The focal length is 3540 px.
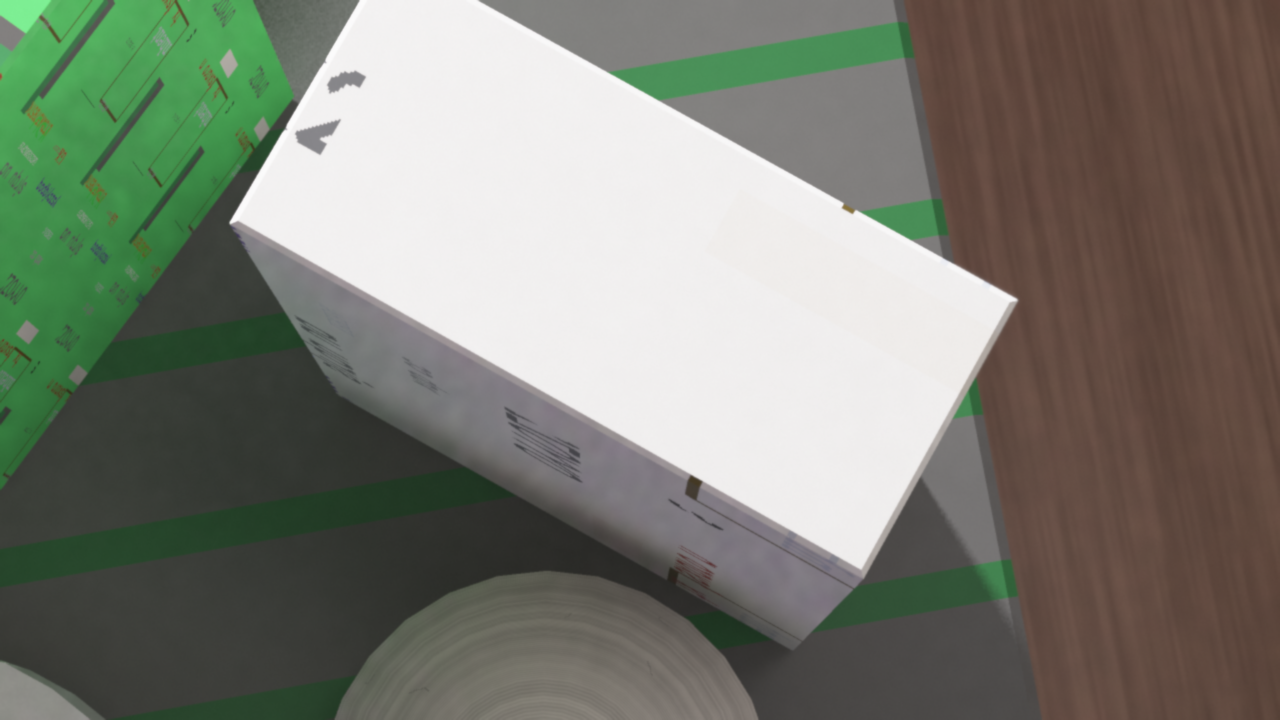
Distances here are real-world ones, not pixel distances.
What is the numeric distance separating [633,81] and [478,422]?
119 millimetres

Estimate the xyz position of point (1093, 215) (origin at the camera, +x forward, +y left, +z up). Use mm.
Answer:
(1416, -181, 58)

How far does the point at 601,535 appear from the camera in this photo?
0.580 m

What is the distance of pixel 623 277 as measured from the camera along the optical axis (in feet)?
1.408

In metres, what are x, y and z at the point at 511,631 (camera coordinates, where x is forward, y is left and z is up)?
(0.533, 0.019, -0.041)

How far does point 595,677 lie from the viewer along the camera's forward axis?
0.528 m

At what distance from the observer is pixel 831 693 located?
593mm

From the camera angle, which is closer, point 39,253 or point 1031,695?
point 39,253

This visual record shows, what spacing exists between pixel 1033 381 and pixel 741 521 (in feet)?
3.214

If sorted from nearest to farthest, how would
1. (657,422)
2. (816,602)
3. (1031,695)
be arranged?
(657,422), (816,602), (1031,695)

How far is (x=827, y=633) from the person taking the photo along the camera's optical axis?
59.4 cm

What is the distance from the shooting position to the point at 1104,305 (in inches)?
55.57

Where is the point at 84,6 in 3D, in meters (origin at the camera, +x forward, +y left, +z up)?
(0.457, 0.072, 0.046)

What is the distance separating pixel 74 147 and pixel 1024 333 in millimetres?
942

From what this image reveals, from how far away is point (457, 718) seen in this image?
1.724 feet

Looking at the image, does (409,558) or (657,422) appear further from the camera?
(409,558)

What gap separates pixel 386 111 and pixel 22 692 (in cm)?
17.4

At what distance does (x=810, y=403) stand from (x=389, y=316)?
0.172ft

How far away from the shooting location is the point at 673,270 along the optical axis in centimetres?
42.9

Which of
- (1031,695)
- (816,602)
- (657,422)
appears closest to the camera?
(657,422)

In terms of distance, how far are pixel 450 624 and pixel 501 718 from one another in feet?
0.071

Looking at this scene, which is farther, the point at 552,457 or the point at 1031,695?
the point at 1031,695

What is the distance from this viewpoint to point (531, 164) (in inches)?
16.96
